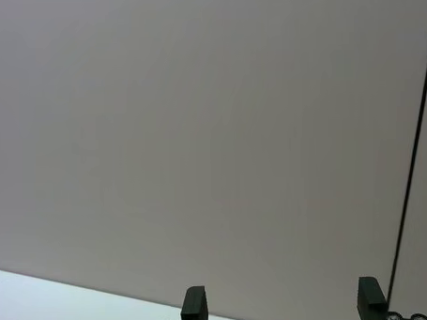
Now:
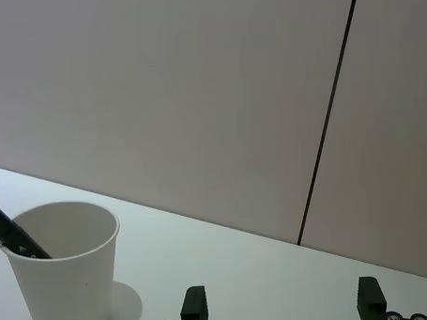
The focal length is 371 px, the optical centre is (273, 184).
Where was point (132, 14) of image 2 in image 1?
[193, 128]
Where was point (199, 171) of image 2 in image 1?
[276, 286]
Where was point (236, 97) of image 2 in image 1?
[316, 203]
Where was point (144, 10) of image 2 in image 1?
[205, 123]
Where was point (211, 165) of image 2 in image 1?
[290, 279]
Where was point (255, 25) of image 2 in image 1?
[333, 125]
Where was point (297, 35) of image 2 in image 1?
[384, 130]
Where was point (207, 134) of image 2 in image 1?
[284, 246]
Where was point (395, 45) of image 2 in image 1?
out of view
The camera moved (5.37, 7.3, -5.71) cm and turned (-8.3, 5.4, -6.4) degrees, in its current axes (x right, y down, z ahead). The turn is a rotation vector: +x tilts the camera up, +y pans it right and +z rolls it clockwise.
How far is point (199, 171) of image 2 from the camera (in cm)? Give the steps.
Match in image 1: (276, 286)
Lens distortion: small
Without the rotation = (276, 286) rotated by (8.3, -5.4, 6.4) degrees = (233, 228)
Disparity in y = 228 − 171 = 57 px
Pixels from centre = 228 − 184 = 44 px
Depth = (focal length × move down − pixels from centre × move ahead) / disparity = (371 × 7.3 − 44 × (-5.71)) / 57 = (2708.3 − (-251.24)) / 57 = 2959.54 / 57 = 51.9 cm
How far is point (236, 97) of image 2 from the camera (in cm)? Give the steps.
Match in image 1: (316, 203)
Lens distortion: small
Without the rotation = (316, 203) rotated by (8.3, -5.4, 6.4) degrees = (282, 152)
Disparity in y = 152 − 97 = 55 px
Pixels from centre = 152 − 184 = -32 px
Depth = (focal length × move down − pixels from centre × move ahead) / disparity = (371 × 7.3 − (-32) × (-5.71)) / 55 = (2708.3 − 182.72) / 55 = 2525.58 / 55 = 45.9 cm
